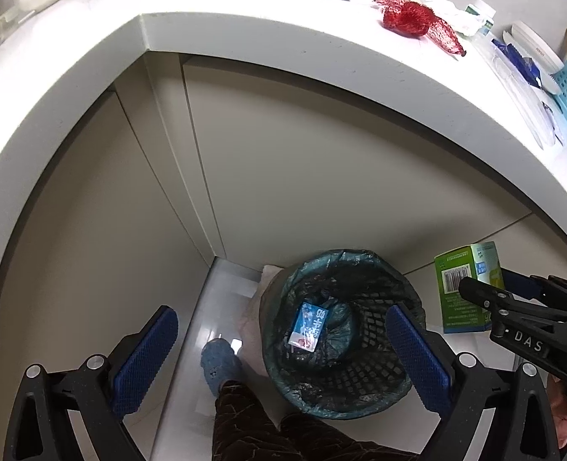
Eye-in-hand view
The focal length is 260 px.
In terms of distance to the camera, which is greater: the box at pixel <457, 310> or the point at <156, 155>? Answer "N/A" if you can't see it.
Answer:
the point at <156, 155>
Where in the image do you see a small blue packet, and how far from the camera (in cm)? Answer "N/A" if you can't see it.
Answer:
<308, 326>, 55.6 cm
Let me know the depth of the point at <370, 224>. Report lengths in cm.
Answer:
33.6 cm
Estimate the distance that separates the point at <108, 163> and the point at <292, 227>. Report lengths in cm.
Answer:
29.5 cm
